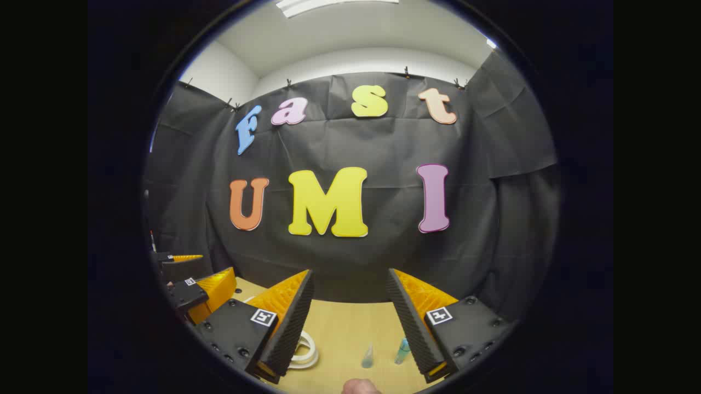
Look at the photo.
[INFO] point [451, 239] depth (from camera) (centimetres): 70.2
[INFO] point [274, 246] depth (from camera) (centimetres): 85.0
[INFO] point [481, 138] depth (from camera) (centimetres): 71.3
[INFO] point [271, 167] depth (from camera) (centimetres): 89.0
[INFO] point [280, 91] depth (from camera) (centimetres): 90.3
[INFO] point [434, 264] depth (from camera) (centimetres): 70.5
